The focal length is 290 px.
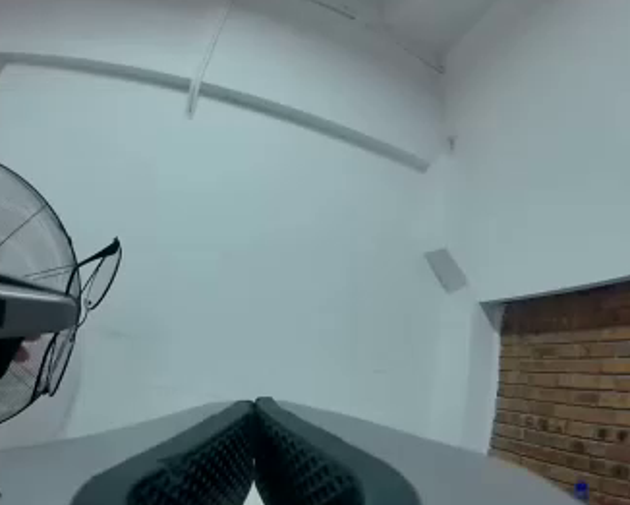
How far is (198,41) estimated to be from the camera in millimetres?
1292

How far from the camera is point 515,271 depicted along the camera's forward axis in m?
1.234

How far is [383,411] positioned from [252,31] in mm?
2105

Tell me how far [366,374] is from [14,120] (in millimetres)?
2079

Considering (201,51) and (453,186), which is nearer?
(201,51)

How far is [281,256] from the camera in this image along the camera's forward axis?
1236mm

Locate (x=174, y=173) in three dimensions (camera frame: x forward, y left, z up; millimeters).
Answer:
(1145, 599, 351)

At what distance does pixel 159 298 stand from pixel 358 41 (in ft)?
6.558

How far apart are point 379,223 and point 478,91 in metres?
1.021

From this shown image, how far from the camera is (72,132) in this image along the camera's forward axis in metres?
0.997

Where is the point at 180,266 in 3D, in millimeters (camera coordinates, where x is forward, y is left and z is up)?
(1061, 523, -55)

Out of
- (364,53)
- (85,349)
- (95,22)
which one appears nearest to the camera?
(85,349)

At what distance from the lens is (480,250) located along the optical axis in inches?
56.03

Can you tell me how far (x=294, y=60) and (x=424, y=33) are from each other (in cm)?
104.8

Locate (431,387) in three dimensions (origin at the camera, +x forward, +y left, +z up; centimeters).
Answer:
(137.1, -59.2, -65.5)

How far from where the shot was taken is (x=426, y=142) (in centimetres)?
169.7

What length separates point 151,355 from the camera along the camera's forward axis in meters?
0.936

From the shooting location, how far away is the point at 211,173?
121.2 cm

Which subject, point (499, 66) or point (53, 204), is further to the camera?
point (499, 66)

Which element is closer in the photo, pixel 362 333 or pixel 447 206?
pixel 362 333

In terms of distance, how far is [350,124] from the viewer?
4.910 ft

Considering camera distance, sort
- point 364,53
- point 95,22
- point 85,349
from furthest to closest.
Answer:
point 364,53
point 95,22
point 85,349

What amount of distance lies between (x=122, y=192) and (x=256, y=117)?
0.755m
